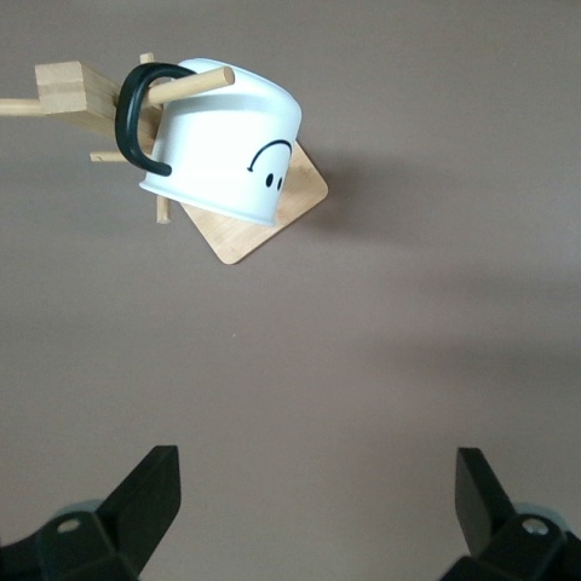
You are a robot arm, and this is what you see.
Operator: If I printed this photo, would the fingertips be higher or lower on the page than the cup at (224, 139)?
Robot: lower
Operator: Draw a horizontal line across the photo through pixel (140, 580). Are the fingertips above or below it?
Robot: above
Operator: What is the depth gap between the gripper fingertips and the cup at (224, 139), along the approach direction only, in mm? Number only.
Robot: 133
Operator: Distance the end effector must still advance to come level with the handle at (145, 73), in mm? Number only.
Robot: 110
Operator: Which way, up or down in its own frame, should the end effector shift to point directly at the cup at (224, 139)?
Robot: up
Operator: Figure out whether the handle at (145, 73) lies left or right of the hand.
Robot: left
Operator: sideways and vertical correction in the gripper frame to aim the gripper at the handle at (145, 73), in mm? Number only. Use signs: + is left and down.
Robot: [+102, -177]
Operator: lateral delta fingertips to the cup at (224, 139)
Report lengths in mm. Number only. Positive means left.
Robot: +65
